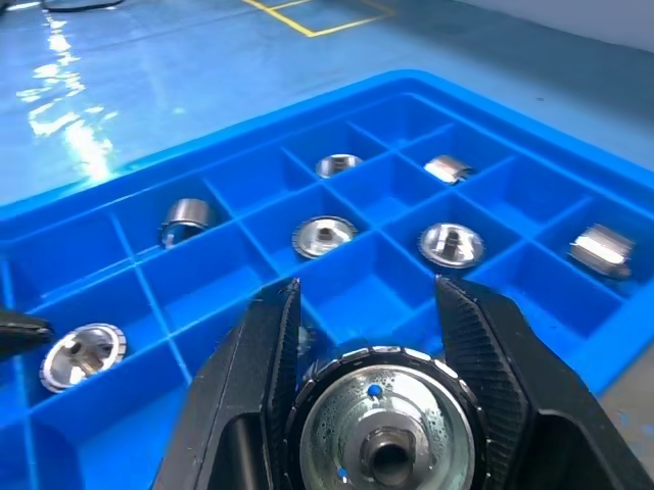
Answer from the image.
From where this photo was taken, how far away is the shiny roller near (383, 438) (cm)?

6.8 cm

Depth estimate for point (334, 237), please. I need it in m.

0.221 m

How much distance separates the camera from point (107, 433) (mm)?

174 mm

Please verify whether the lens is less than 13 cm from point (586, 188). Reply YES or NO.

NO

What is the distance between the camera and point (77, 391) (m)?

0.154 m

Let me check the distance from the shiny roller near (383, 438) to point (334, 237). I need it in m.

0.157 m

